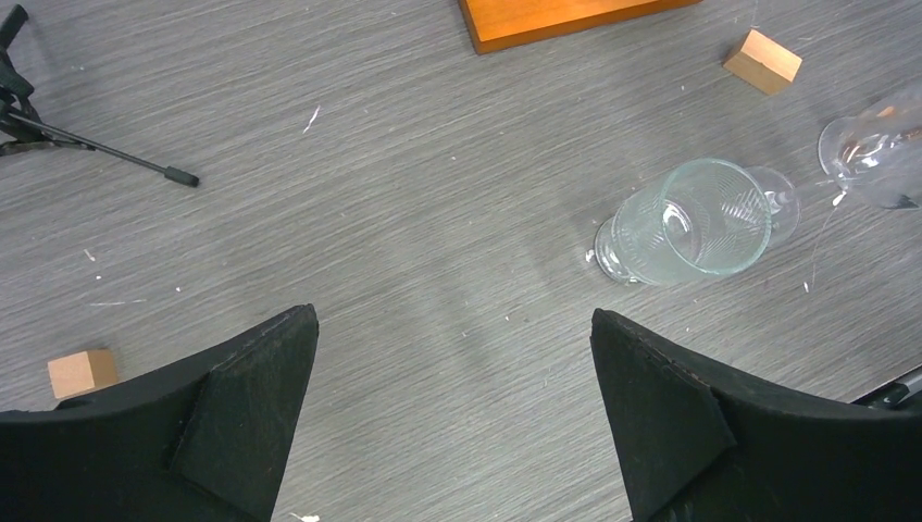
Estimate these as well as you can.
[request] Estimate from the photo: is the small black tripod @ 33,135 more than 20 centimeters from the gripper's fingertips in a straight line?
[reply] Yes.
[request] To be horizontally centred in the wrist-camera photo, does the tan cube @ 760,60 need to move right or left?
[reply] Left.
[request] Is 39 centimeters forward too far, in the sense that the gripper's fingertips would go past the tan cube @ 760,60?
[reply] Yes.
